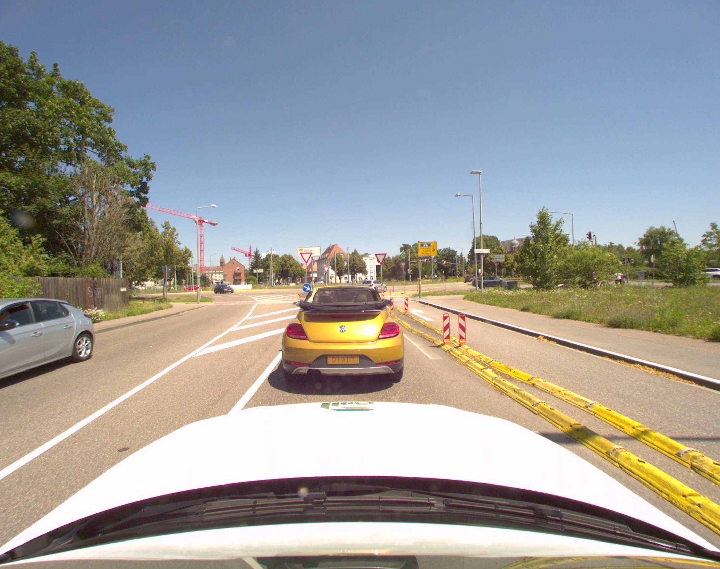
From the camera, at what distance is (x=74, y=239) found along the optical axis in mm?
16429

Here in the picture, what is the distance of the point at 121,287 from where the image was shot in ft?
56.4

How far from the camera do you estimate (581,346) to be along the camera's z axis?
282 inches

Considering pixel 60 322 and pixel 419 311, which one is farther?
pixel 419 311

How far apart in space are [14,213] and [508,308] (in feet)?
76.5

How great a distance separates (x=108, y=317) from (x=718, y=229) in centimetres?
7218

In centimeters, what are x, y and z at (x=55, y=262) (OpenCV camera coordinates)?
(-1476, -105, 1490)

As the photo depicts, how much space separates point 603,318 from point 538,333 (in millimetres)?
2370

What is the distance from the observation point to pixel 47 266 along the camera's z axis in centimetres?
1475

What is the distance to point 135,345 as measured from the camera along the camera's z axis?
838 cm

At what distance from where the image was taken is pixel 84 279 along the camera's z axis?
14.4m

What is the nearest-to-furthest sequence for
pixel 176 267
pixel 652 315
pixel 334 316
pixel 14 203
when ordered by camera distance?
pixel 334 316
pixel 652 315
pixel 14 203
pixel 176 267

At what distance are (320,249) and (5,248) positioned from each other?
1740cm

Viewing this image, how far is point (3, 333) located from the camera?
498cm

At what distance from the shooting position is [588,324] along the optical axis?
373 inches

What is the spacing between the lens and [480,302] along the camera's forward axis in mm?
17824

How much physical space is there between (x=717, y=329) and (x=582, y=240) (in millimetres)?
20119

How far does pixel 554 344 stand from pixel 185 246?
119ft

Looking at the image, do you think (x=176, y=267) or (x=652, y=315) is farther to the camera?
(x=176, y=267)

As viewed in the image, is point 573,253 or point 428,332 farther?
point 573,253

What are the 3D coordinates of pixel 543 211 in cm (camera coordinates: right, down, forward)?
(1298, -514, 2387)

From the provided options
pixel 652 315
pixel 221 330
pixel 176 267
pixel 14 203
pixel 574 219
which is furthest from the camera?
pixel 574 219

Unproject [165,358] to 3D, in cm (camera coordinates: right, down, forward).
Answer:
(-413, 155, 669)
